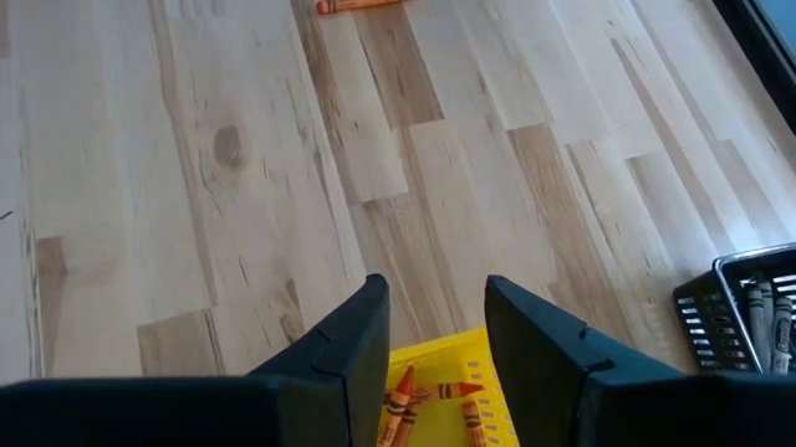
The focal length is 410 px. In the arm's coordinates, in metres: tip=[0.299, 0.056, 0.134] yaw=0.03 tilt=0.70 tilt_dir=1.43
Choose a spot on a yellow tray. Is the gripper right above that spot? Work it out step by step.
Yellow tray: pixel (435, 420)
Going straight down, the gripper lands at: (389, 331)
Gap right in the image: about 0.027 m
Gap up in the image: about -0.051 m
Image right, in the arm's axes = (cos(yaw), sin(yaw)) = (cos(0.03), sin(0.03)) = (1.000, 0.030)
Image up, in the arm's axes = (-sin(yaw), cos(yaw)) = (-0.030, 1.000)
Move = gap right * image right + gap up * image up = 0.027 * (1.000, 0.030) + (-0.051) * (-0.030, 1.000) = (0.029, -0.050) m
Goal = tip + move = (0.299, 0.056) + (0.029, -0.050) = (0.328, 0.006) m
Length of the move = sqrt(0.029^2 + (-0.050)^2) = 0.058 m
Lined up (within 0.02 m)? 0.058 >= 0.02, so no
